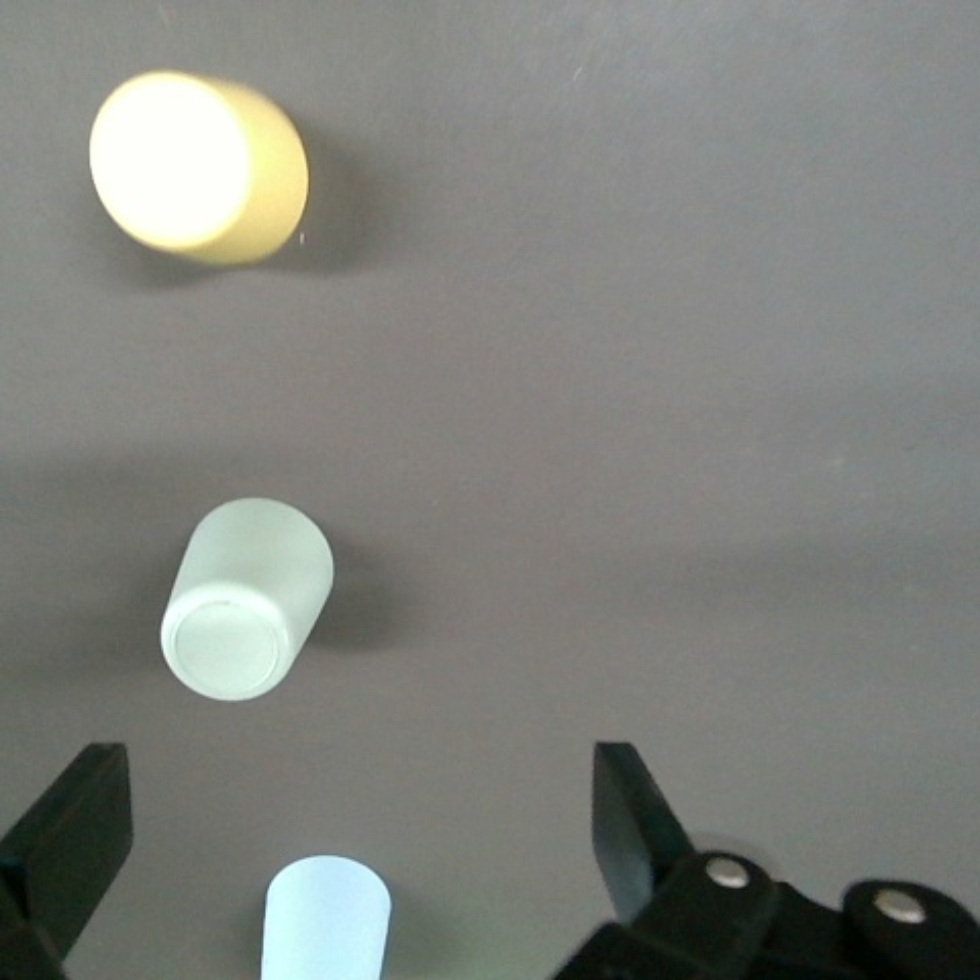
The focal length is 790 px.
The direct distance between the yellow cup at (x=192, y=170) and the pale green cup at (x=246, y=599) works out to 0.160 metres.
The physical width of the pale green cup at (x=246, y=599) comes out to 0.064 metres.
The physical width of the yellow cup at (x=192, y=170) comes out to 0.062 metres.
